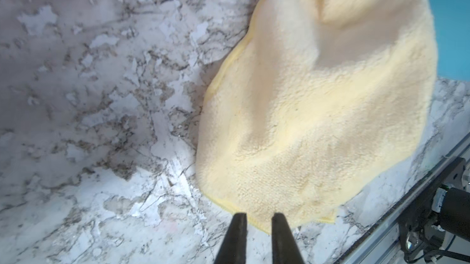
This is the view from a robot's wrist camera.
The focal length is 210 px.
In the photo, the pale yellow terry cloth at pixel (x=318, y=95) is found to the right of the gripper.
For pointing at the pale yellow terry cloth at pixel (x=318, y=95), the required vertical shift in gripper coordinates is up.
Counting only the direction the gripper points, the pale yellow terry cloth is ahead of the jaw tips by 2.6 in.
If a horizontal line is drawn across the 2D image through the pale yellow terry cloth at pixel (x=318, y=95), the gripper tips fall below it.
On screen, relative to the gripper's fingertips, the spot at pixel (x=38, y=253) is lower.
